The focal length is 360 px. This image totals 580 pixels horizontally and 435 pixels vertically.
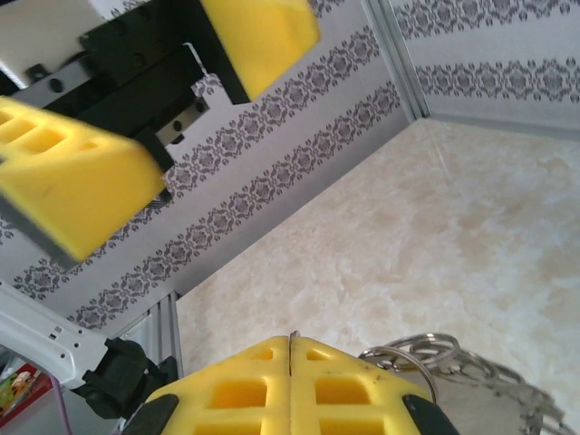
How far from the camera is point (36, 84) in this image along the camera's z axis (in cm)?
14.6

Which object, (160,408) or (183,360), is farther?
(183,360)

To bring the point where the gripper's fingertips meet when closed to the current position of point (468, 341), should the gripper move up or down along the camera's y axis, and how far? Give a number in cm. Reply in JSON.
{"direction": "down", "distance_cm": 9.6}

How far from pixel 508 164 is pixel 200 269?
25.65 inches

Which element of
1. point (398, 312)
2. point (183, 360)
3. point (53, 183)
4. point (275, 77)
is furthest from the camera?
point (183, 360)

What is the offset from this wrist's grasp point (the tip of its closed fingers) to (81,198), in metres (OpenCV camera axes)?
(-0.057, -0.042, 0.002)

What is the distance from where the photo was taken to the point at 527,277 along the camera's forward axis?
0.406 meters

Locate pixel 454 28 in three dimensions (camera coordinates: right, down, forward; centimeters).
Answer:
(29.8, -35.0, 64.1)

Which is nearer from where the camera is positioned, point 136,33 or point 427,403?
point 427,403

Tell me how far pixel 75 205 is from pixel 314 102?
2.470 feet

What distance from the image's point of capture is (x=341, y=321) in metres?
0.504

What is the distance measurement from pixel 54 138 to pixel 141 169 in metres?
0.027

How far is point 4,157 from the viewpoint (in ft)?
0.298

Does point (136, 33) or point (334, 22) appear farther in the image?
point (334, 22)

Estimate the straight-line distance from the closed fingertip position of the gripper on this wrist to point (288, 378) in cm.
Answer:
2.4

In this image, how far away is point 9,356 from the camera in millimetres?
1060

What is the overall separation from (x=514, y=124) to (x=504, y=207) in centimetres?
23.4

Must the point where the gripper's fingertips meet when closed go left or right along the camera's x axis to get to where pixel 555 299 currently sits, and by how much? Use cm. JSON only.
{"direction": "right", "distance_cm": 27.9}

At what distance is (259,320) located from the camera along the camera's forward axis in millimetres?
597

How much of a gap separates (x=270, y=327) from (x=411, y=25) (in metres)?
0.657

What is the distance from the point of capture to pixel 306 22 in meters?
0.150

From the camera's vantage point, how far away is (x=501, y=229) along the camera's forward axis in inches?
18.72

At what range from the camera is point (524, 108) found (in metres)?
0.617

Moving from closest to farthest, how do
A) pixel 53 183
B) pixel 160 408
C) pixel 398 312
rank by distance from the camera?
1. pixel 160 408
2. pixel 53 183
3. pixel 398 312

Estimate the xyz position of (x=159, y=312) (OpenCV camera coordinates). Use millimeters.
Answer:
(-292, 202, 791)

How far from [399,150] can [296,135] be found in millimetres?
228

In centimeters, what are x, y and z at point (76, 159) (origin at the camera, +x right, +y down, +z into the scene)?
(-5.5, -1.6, 9.1)
